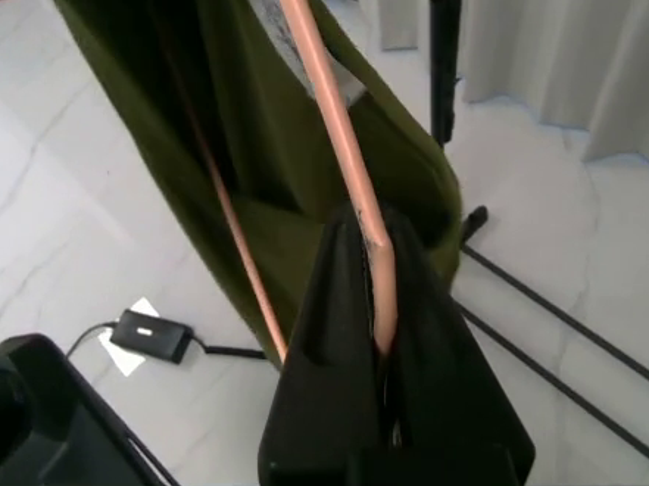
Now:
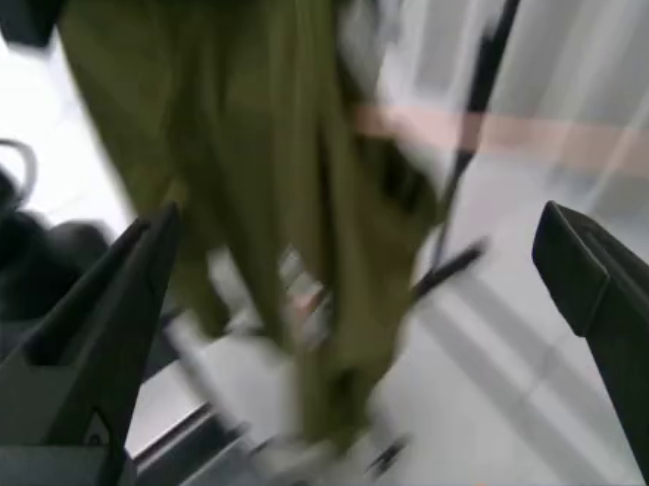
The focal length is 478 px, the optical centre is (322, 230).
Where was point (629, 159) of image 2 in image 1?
[616, 96]
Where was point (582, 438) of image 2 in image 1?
[616, 402]
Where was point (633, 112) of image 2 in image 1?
[613, 45]
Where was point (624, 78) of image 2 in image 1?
[597, 11]
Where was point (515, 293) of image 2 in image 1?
[522, 260]
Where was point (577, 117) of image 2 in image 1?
[554, 60]
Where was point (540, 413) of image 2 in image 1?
[569, 383]
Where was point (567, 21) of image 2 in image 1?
out of view
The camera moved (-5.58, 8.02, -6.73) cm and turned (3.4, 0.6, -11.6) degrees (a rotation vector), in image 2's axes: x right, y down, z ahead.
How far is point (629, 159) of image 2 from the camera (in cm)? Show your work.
Match in image 1: (616, 96)
Lens distortion: small
Corrected for the turn = (616, 96) rotated by (-3.4, -0.6, 11.6) degrees = (624, 187)
Shift in y = 187 - 159 = 28 px
Pixels from centre = 187 - 230 = -43 px
Depth = (focal length · move down - pixels from centre · move ahead) / shift = (478 · 8.02 - (-43) · (-6.73)) / 28 = (3833.56 - 289.39) / 28 = 3544.17 / 28 = 126.6 cm
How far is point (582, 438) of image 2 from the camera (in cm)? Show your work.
Match in image 1: (616, 402)
Lens distortion: small
Corrected for the turn = (616, 402) rotated by (-3.4, -0.6, 11.6) degrees = (573, 490)
Shift in y = 490 - 438 = 52 px
Pixels from centre = 490 - 230 = 260 px
Depth = (focal length · move down - pixels from centre · move ahead) / shift = (478 · 8.02 - 260 · (-6.73)) / 52 = (3833.56 - (-1749.8)) / 52 = 5583.36 / 52 = 107.4 cm
